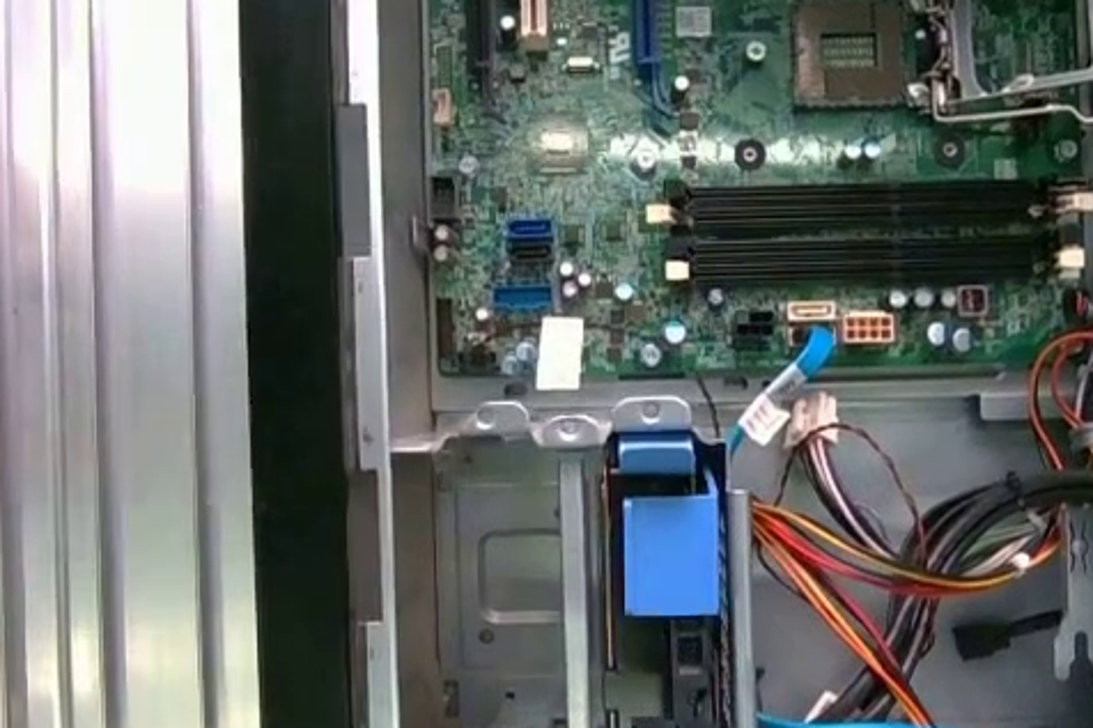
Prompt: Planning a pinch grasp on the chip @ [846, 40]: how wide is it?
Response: 4.0cm

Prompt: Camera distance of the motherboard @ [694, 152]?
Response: 34.0cm

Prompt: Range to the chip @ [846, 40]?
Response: 33.9cm

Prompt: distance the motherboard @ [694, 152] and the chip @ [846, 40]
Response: 7.1cm

